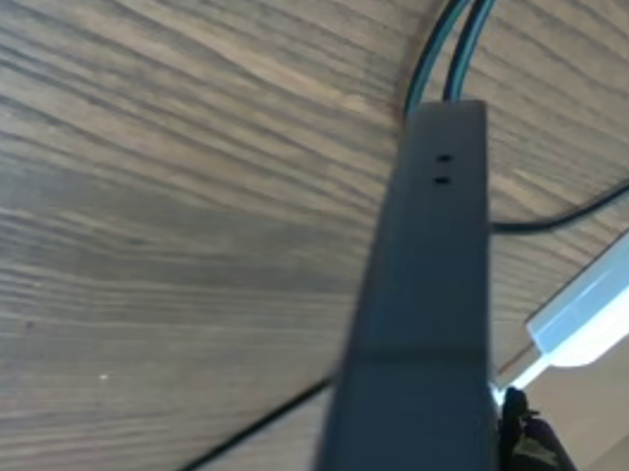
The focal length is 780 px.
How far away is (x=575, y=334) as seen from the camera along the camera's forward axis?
39.3 cm

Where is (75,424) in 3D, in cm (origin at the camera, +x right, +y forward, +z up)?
(-8.6, 31.6, -6.9)

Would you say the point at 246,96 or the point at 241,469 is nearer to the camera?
the point at 246,96

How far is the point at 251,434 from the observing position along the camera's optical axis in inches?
15.09

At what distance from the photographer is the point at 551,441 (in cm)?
8.4

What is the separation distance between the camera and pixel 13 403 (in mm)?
289

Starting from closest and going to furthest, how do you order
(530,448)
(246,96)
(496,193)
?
(530,448), (246,96), (496,193)

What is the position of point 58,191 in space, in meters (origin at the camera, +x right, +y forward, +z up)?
(-0.065, 0.220, 0.012)

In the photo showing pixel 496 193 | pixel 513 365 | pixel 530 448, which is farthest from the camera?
pixel 513 365

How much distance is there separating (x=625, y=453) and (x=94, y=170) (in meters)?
0.678

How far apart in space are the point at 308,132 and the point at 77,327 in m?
0.099

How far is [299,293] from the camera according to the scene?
30.4 centimetres

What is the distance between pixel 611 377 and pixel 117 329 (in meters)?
0.410

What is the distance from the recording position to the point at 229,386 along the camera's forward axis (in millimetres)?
340

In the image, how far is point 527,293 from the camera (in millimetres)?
388

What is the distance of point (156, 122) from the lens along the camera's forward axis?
0.698ft

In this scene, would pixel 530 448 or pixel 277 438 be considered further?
pixel 277 438

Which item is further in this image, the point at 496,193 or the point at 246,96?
the point at 496,193

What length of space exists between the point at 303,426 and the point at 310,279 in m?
0.127

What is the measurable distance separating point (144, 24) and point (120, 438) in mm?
202

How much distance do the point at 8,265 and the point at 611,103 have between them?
0.689ft

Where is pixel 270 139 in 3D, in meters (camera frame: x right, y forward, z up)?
(-0.012, 0.233, 0.028)

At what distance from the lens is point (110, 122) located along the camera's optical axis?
208mm
